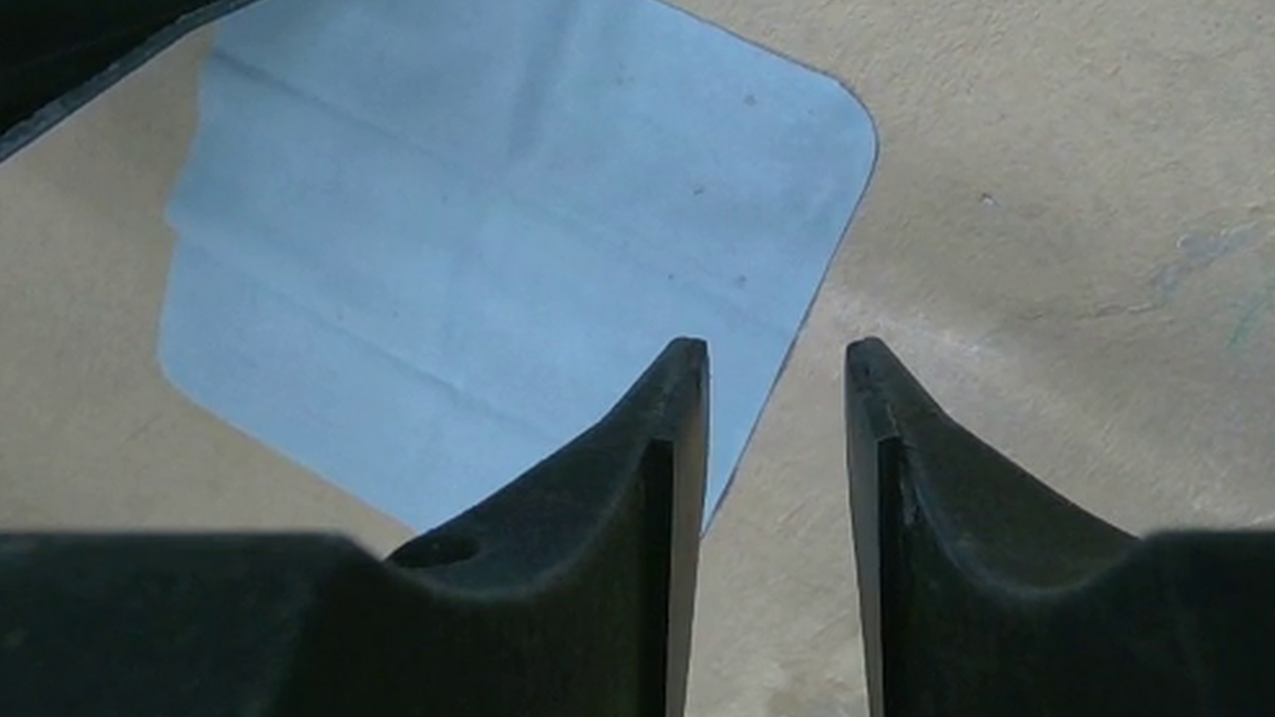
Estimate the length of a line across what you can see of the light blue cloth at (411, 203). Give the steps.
True size ≈ 13.6 cm
Edge pixels: (200, 104), (774, 374)
Size in the image = √((774 − 200)² + (374 − 104)²) = 634 px
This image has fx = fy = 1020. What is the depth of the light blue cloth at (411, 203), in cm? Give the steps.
Depth = focal length × true size / size in the image = 1020 × 13.6 / 634 = 21.9 cm
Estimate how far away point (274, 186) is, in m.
0.217
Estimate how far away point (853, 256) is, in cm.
18.8
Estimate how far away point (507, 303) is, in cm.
21.0
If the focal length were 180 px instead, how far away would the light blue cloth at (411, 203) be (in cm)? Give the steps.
Depth = focal length × true size / size in the image = 180 × 13.6 / 634 = 3.9 cm
